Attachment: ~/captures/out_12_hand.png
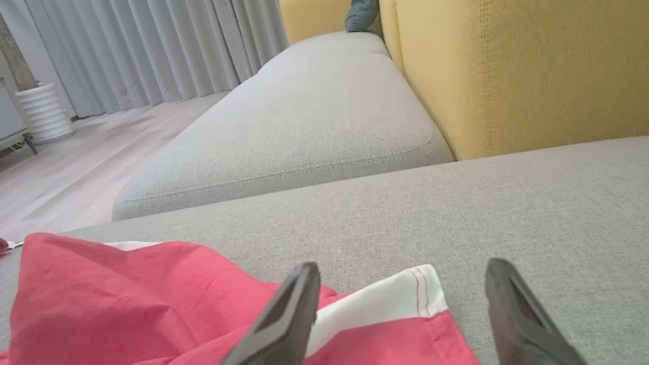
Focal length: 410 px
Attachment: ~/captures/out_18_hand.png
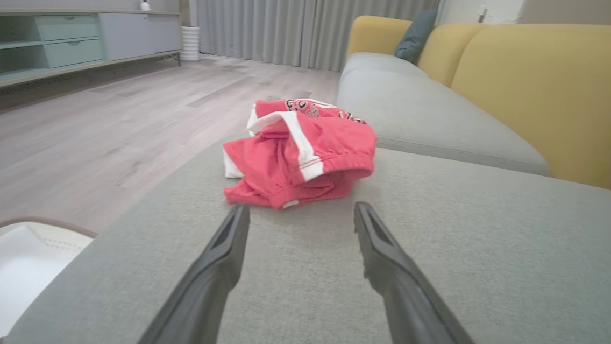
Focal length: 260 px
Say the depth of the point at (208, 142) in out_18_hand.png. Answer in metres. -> 1.34
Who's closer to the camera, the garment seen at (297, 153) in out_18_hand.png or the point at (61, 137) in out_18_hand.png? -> garment seen at (297, 153) in out_18_hand.png
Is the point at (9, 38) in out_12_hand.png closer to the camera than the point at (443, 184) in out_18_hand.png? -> No.
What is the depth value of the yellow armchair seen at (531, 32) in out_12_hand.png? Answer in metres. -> 0.50
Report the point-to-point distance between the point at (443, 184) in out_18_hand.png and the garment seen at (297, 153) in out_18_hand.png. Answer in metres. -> 0.24
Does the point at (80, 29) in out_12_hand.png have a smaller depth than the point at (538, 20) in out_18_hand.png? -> No.
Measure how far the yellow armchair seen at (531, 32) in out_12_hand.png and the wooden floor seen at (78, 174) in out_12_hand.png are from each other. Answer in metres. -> 2.37
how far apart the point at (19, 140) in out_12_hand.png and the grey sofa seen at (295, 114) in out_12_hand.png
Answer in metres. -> 2.90
